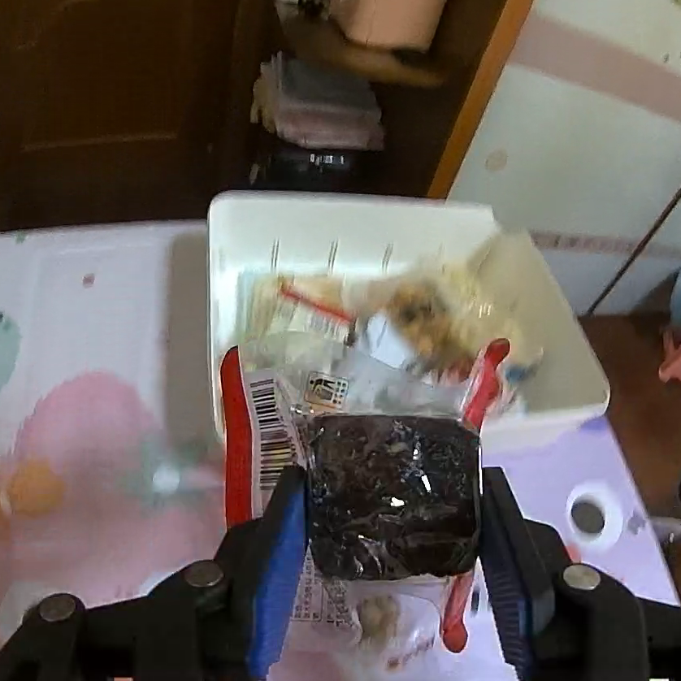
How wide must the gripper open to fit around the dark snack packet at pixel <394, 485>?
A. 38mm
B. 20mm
A
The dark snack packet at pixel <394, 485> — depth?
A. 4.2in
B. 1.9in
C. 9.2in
A
